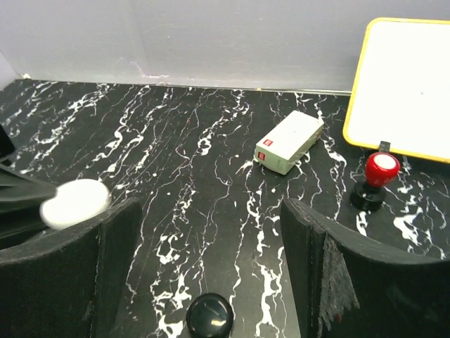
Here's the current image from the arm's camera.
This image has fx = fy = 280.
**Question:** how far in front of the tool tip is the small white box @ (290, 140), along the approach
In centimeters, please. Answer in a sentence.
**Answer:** Projected onto the approach axis, the distance from the fingertips to the small white box @ (290, 140) comes to 21.7 centimeters.

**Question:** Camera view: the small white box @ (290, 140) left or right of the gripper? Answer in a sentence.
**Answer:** Relative to my fingers, the small white box @ (290, 140) is on my right.

